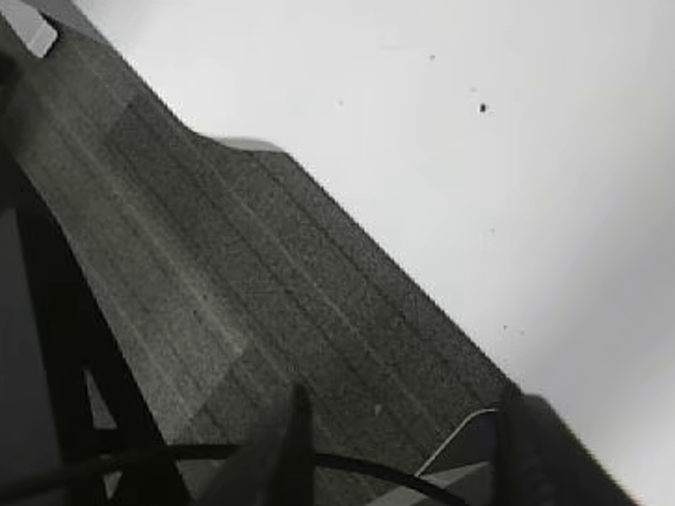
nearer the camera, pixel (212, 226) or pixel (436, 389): Pixel (436, 389).
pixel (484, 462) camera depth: 1.09 m.
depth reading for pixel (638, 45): 0.30 m.
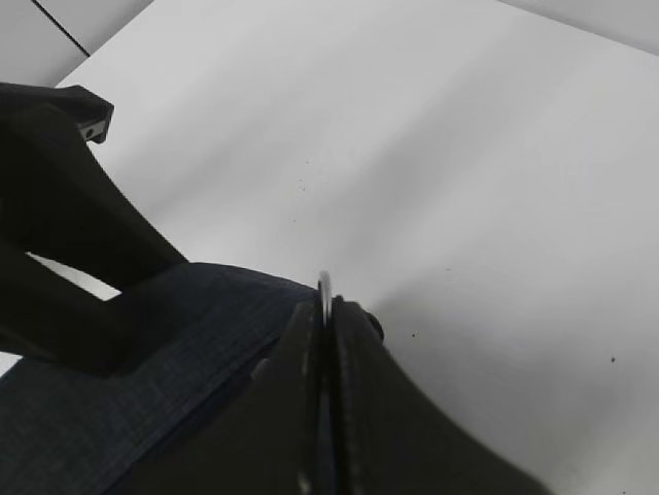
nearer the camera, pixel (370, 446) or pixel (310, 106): Pixel (370, 446).
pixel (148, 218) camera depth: 0.47 m.
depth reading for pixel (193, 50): 0.58 m.
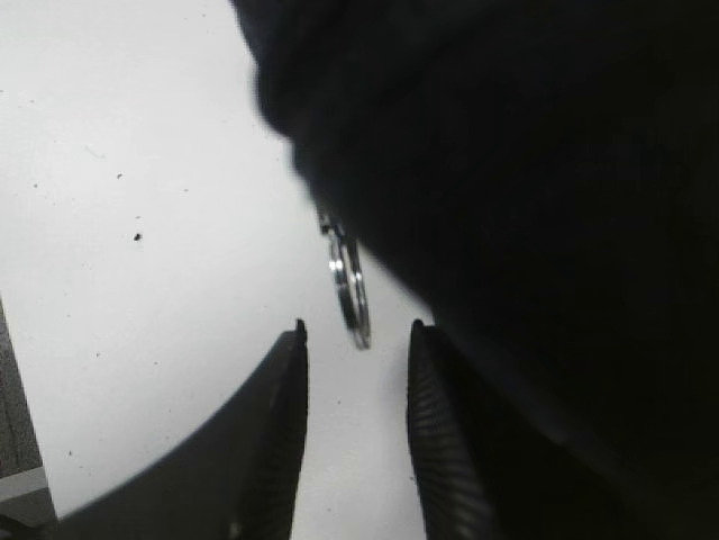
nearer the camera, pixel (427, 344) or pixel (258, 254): Pixel (427, 344).
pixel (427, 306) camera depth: 0.18 m.
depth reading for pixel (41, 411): 0.21 m.
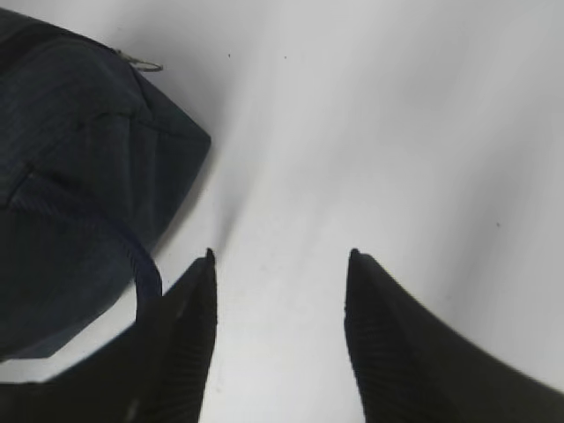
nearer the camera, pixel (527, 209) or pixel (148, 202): Pixel (148, 202).
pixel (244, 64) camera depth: 0.37 m.
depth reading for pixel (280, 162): 0.37 m.
